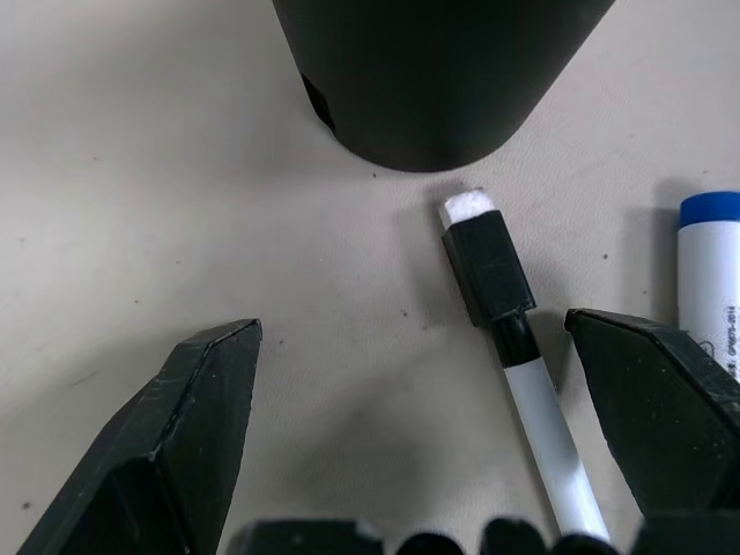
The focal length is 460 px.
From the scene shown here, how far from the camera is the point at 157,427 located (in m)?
0.061

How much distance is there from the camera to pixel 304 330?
109 mm

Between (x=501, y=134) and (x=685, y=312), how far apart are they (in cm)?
5.9

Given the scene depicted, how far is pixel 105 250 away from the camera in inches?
4.49

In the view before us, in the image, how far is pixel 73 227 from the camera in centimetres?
11.6

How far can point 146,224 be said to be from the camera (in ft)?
0.378

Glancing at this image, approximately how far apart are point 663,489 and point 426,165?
0.082m

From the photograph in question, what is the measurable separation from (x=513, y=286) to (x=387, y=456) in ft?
0.153

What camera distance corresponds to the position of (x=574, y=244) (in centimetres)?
11.4

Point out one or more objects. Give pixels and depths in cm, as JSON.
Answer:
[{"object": "black-capped marker", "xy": [509, 348], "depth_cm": 9.8}]

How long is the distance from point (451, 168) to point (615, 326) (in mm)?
56

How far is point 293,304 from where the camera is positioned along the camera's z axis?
0.110m

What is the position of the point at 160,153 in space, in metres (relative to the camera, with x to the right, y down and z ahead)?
(-0.055, -0.033, 0.119)

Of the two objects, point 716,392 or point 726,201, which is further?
point 726,201

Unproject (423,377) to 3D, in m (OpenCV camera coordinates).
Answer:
(0.012, 0.022, 0.104)

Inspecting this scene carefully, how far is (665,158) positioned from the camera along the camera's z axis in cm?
11.8

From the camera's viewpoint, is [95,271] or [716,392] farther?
[95,271]
